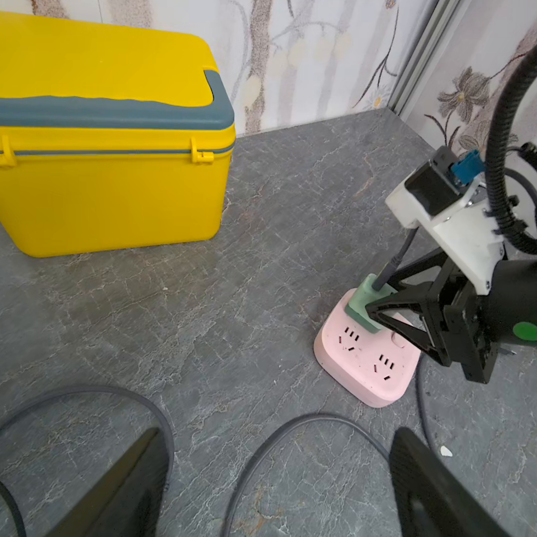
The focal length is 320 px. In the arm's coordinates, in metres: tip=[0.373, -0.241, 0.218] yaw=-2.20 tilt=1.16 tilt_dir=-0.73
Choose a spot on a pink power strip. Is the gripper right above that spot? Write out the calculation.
Pink power strip: at (367, 360)
Where the gripper would land: (211, 504)
Offset right in the picture ≈ 0.137 m
Offset up in the picture ≈ 0.109 m
Picture right, in the arm's axes = (cos(yaw), sin(yaw)) = (cos(-2.20), sin(-2.20)) = (-0.589, -0.808)
Picture up, in the arm's axes = (-sin(yaw), cos(yaw)) = (0.808, -0.589)
Move = offset right × picture right + offset up × picture up = 0.137 × (-0.589, -0.808) + 0.109 × (0.808, -0.589) = (0.007, -0.175) m
Target = tip + move = (0.373, -0.241) + (0.007, -0.175) = (0.380, -0.416) m
Distance to move = √(0.007² + (-0.175)²) = 0.175 m
Lined up (within 0.02 m)? 0.175 ≥ 0.02, so no
